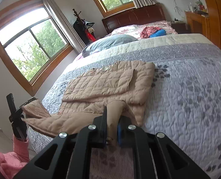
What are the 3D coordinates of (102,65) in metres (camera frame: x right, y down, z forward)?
(-0.055, -0.158, 0.611)

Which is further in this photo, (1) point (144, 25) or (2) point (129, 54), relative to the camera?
(1) point (144, 25)

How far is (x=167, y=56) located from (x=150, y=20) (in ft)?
7.690

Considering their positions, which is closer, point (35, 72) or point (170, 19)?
point (35, 72)

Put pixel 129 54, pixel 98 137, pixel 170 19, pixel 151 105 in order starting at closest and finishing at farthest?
pixel 98 137 → pixel 151 105 → pixel 129 54 → pixel 170 19

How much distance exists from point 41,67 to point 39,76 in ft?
0.791

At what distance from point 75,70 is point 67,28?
64.98 inches

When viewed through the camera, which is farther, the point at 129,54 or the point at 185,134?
the point at 129,54

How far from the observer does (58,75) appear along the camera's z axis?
1.648m

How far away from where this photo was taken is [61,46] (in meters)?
1.875

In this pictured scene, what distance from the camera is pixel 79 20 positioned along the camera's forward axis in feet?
6.135

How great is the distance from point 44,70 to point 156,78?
1.808 meters

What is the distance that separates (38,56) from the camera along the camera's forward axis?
4.398 feet

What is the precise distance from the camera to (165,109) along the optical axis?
0.815ft

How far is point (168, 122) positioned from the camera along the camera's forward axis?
218 mm

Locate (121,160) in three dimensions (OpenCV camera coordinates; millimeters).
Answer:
(31, 201, 206)

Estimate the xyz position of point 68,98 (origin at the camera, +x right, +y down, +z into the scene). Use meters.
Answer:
(-0.230, 0.052, 0.481)

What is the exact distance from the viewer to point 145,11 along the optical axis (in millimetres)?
1689

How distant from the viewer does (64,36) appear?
1843 millimetres

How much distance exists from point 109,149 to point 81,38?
8.230ft

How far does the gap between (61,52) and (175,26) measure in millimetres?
2851

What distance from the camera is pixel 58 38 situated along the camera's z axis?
1791mm

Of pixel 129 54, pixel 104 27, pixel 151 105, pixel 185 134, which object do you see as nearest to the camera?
pixel 185 134
